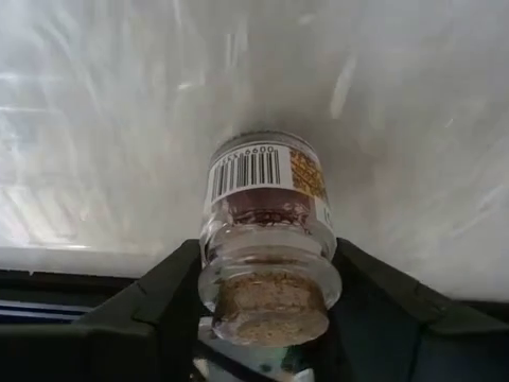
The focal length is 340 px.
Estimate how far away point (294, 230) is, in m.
0.091
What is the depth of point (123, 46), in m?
0.103
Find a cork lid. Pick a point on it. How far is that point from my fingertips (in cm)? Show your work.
Where the fingertips would meet: pixel (267, 254), depth ≈ 11.0 cm
Cork lid: pixel (270, 309), depth ≈ 8.1 cm
Forward = object depth - fingertip depth = 8.1 - 11.0 = -2.9 cm
Right of the fingertips ≈ -0.2 cm
Down from the fingertips ≈ 0.8 cm
Distance = √(forward² + right² + down²) = √((-2.9)² + (-0.2)² + 0.8²) = 3.0 cm
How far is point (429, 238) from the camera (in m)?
0.160
